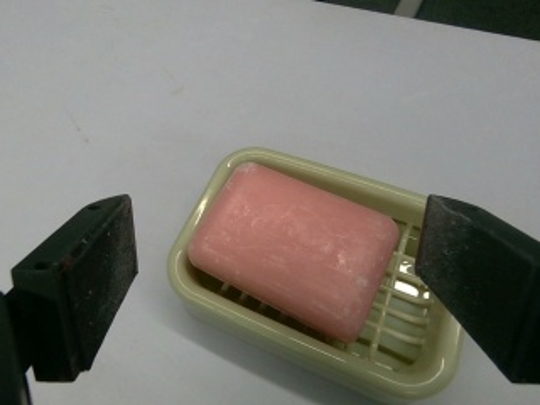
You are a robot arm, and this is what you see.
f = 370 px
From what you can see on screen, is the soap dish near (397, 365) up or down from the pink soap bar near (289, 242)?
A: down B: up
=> A: down
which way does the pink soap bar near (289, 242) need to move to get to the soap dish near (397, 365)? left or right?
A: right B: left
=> A: right
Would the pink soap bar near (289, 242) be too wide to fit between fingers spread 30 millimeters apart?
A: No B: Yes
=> B: Yes
